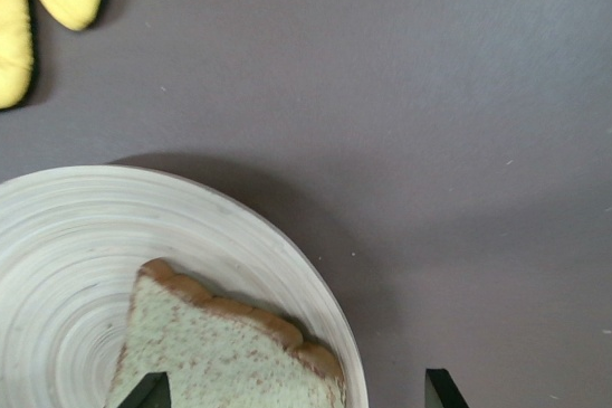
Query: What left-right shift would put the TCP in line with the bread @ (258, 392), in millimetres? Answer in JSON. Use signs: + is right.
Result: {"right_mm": -27}
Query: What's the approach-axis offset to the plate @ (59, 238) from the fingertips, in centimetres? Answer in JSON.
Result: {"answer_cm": 8.5}
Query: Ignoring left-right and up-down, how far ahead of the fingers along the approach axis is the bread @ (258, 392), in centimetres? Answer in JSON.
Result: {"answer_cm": 7.8}
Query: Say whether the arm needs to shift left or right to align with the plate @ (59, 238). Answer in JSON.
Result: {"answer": "left"}
